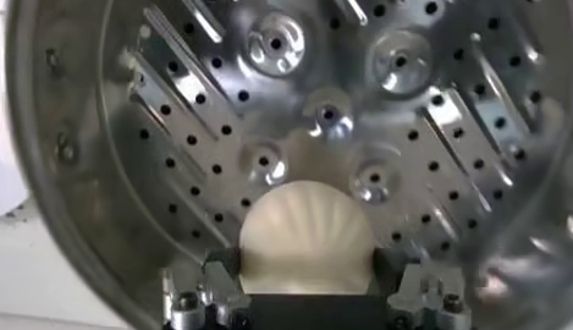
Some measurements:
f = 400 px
(1) What's the camera's distance to the spot at (566, 160)?
Solution: That's 22.7 cm.
(2) which one closer to camera, the spot at (497, 188) or the spot at (569, 302)?
Solution: Closer: the spot at (569, 302)
(3) i need the depth for the spot at (567, 22)
Solution: I'd estimate 20.3 cm.
